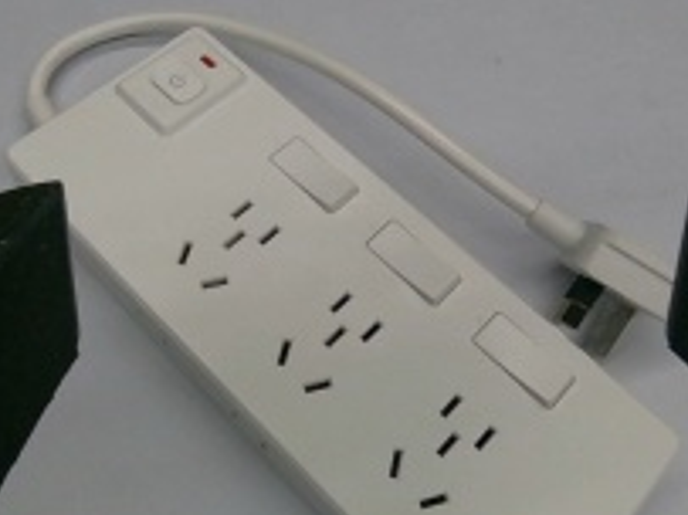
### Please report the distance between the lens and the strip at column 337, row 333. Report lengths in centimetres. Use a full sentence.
The z-distance from the camera to the strip at column 337, row 333 is 22.0 cm.

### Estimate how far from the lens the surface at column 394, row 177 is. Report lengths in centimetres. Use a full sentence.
The range from the camera to the surface at column 394, row 177 is 27.4 cm.

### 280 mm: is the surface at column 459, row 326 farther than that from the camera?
no

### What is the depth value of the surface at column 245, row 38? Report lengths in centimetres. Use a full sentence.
The camera sees the surface at column 245, row 38 at a depth of 28.2 cm.

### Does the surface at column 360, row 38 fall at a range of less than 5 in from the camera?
no

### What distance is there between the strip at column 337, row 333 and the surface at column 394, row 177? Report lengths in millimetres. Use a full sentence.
In the real scene, the strip at column 337, row 333 and the surface at column 394, row 177 are separated by 78 mm, point to point.

